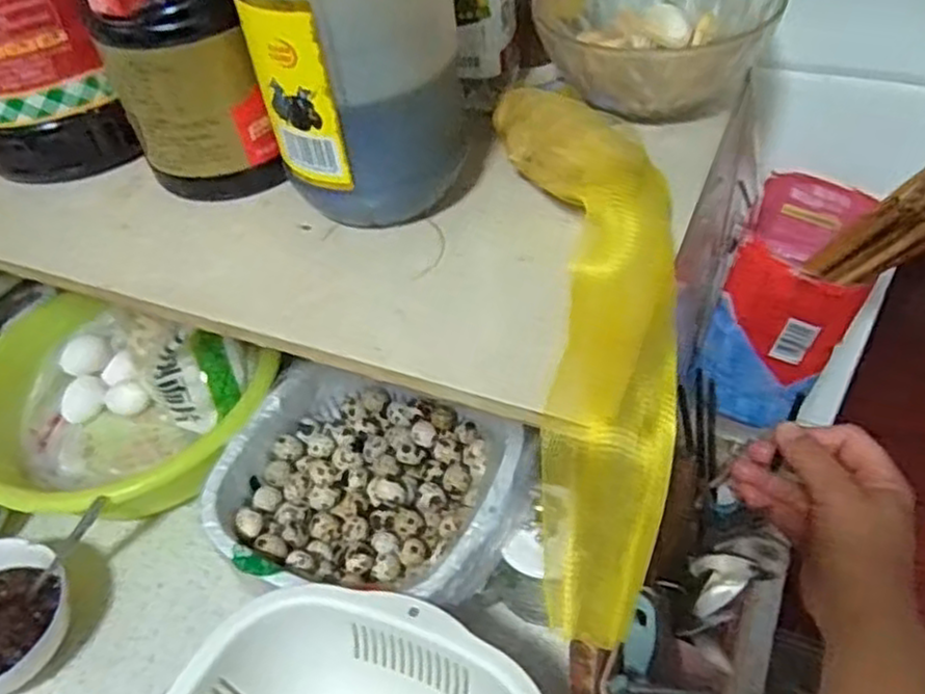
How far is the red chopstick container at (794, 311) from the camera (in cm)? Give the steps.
Edge pixels: (836, 184), (744, 424)
Real size ≈ 16.9 cm
Apparent size = √((836 - 744)² + (424 - 184)²) = 257 px
Focal length ≈ 760 px
Distance from the camera = focal length × real size / apparent size = 760 × 16.9 / 257 = 50.0 cm
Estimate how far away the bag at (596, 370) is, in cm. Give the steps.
Edge pixels: (554, 93), (614, 648)
Real size ≈ 21.9 cm
Apparent size = √((614 - 554)² + (648 - 93)²) = 558 px
Distance from the camera = focal length × real size / apparent size = 760 × 21.9 / 558 = 29.8 cm
